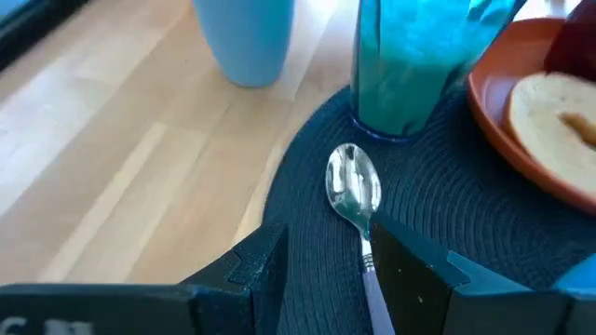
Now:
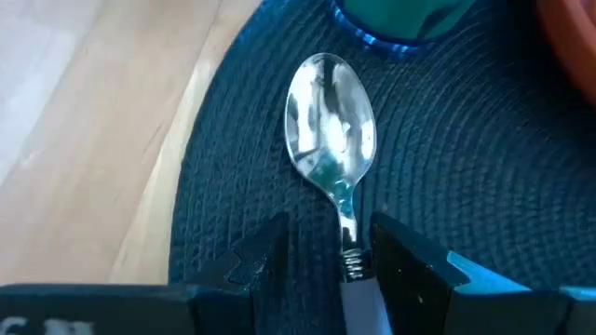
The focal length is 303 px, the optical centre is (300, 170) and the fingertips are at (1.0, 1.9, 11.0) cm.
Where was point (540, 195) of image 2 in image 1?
[495, 230]
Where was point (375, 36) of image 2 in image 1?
[378, 134]
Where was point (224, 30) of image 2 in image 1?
[288, 132]
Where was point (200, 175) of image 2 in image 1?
[273, 212]
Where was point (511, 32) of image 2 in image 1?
[464, 130]
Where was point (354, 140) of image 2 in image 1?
[367, 187]
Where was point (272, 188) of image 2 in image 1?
[318, 221]
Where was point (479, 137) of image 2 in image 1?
[449, 192]
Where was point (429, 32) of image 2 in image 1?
[409, 130]
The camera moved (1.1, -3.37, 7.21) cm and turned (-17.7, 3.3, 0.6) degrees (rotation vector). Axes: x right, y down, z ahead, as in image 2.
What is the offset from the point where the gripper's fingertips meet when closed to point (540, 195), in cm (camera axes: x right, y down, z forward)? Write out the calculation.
Same point in image 1: (495, 230)
Lens distortion: small
With the camera's turn undone = (495, 230) rotated by (17.7, -3.3, -0.6) degrees = (469, 133)
Shift in x = 469 - 540 = -71 px
Pixels from centre = 469 - 300 = 169 px
Depth = (focal length · move right - pixels from centre · move ahead) / shift = (303 · 1.1 - 169 · 7.21) / (-71) = (333.3 - 1218.49) / (-71) = -885.19 / (-71) = 12.5 cm
Right of the camera = (x - centre x) · depth / focal length = (540 - 300) · 12.5 / 303 = 9.9 cm
Down from the camera = (y - centre y) · depth / focal length = (195 - 170) · 12.5 / 303 = 1.0 cm
Offset = (right, down, depth) - fingertips = (9.9, 1.0, 12.5) - (1.0, 1.9, 11.0) = (8.9, -0.9, 1.5) cm
Is that point where the fingertips would close? no
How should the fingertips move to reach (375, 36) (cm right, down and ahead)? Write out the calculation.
Same point in image 1: (378, 134)
Lens distortion: small
With the camera's turn undone = (378, 134) rotated by (17.7, -3.3, -0.6) degrees = (365, 32)
Shift in x = 365 - 375 = -10 px
Pixels from centre = 365 - 300 = 65 px
Depth = (focal length · move right - pixels from centre · move ahead) / shift = (303 · 1.1 - 65 · 7.21) / (-10) = (333.3 - 468.65) / (-10) = -135.35 / (-10) = 13.5 cm
Right of the camera = (x - centre x) · depth / focal length = (375 - 300) · 13.5 / 303 = 3.3 cm
Down from the camera = (y - centre y) · depth / focal length = (36 - 170) · 13.5 / 303 = -6.0 cm
Offset = (right, down, depth) - fingertips = (3.3, -6.0, 13.5) - (1.0, 1.9, 11.0) = (2.3, -7.9, 2.5) cm
Is that point where the fingertips would close? no
